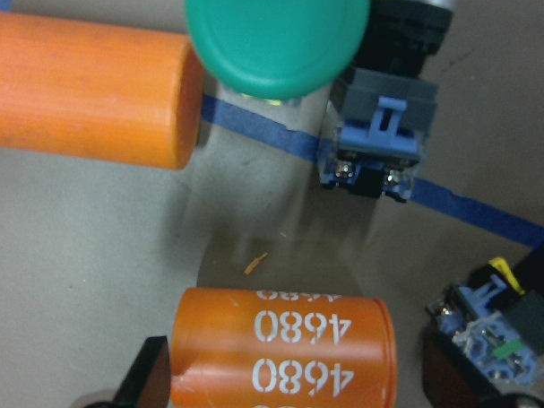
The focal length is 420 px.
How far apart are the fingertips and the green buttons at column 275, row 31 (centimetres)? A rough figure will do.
12 cm
